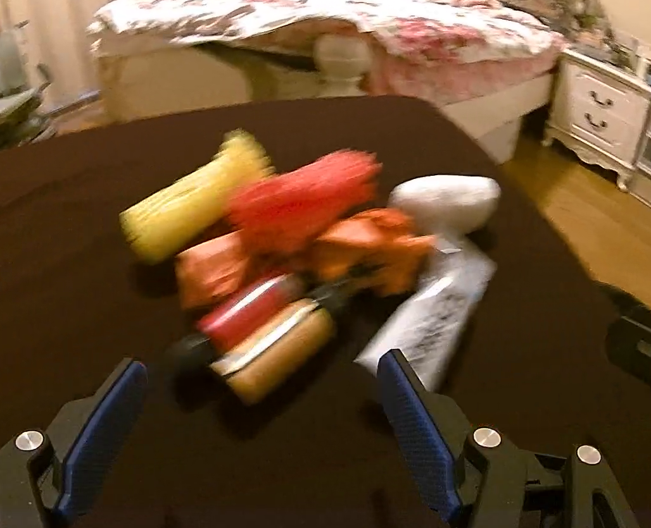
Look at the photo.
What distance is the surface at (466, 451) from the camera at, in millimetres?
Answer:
74 mm.
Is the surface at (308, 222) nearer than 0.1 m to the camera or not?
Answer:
No.
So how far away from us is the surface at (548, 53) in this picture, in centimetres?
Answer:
129.5 cm.
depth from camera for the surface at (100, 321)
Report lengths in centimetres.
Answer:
18.1 cm.
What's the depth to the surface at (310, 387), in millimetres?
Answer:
162 mm.
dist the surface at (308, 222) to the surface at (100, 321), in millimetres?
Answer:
122 mm.
